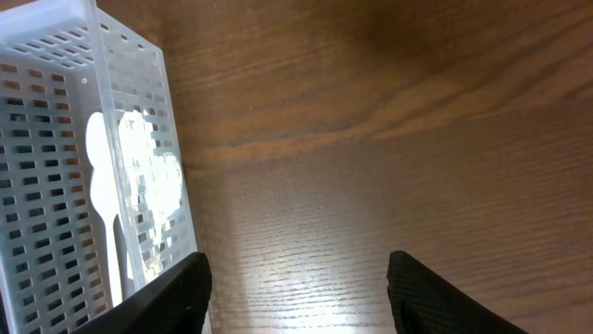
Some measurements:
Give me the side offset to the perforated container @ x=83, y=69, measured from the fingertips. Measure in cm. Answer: left by 21 centimeters
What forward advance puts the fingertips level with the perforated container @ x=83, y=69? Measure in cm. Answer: 23 centimeters
